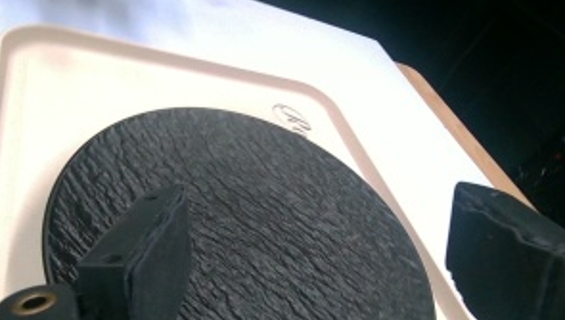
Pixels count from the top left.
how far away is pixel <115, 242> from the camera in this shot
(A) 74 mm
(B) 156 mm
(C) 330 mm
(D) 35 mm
A
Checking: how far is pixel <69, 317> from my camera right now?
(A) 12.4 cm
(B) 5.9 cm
B
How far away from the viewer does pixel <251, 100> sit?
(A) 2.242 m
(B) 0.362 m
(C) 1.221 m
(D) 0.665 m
B
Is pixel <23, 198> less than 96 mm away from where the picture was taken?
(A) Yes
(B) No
B
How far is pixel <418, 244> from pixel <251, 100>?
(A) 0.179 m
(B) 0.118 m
A
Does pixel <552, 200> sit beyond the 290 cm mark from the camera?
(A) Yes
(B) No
B
